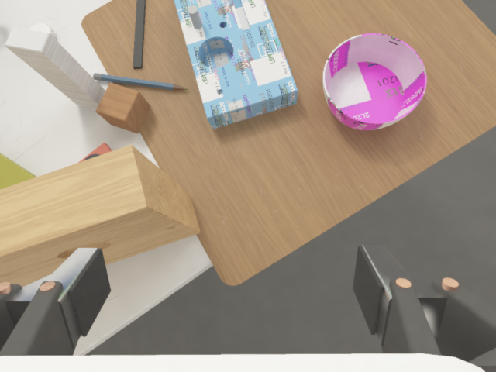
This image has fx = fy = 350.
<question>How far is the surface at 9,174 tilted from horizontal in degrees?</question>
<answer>0</answer>
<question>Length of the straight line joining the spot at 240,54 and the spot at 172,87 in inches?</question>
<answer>3</answer>
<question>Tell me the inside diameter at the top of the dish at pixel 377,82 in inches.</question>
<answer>4</answer>
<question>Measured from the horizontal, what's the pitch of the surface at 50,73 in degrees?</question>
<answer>90</answer>
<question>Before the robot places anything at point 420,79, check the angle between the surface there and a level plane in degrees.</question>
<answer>83</answer>
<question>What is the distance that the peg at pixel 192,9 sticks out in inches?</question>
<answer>1</answer>
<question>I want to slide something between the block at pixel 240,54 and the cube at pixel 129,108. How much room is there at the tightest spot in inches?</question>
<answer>2</answer>
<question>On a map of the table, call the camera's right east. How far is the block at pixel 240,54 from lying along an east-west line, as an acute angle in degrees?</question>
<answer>74</answer>
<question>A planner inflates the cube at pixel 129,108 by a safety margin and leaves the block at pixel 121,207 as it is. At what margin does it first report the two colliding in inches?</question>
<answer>3</answer>
